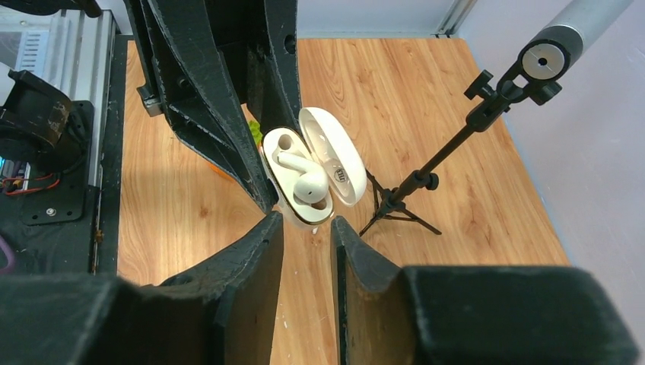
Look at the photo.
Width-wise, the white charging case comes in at 1.6 inches.
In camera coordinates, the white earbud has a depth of 6.0 inches.
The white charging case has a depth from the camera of 6.1 inches.
